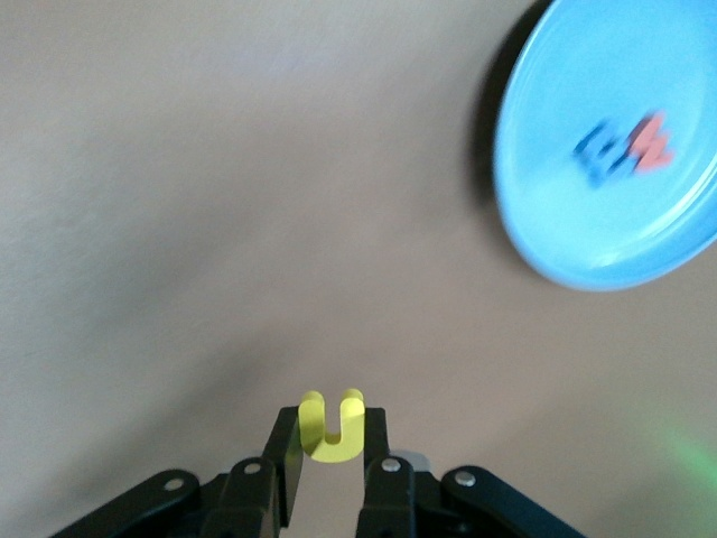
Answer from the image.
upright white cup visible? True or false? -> false
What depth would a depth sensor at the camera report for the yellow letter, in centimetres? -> 15.0 cm
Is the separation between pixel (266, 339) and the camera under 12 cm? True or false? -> false
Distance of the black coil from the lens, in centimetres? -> There isn't a black coil in this view.
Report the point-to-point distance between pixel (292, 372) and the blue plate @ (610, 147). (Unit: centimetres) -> 24.8 cm
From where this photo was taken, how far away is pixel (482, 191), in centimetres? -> 26.6 cm
